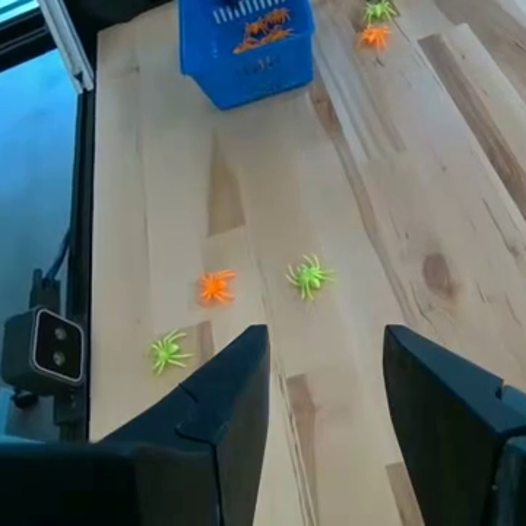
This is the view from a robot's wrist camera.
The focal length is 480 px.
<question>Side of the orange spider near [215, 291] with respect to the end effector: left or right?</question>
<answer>Left.</answer>
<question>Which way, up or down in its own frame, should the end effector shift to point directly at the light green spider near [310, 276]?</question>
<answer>Down.</answer>
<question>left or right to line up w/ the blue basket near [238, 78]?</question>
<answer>Left.</answer>
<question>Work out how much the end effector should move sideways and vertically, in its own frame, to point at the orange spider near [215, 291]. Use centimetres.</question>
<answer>Left by 6.3 cm; down by 8.3 cm.</answer>
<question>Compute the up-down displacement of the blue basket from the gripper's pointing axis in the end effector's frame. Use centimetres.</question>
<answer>Up by 6.1 cm.</answer>
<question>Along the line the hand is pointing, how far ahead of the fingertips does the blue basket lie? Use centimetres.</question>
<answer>33.3 cm.</answer>
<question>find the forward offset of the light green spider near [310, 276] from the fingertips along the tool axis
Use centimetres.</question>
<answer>20.7 cm.</answer>
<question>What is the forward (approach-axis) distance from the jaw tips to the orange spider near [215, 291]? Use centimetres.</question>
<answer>21.6 cm.</answer>
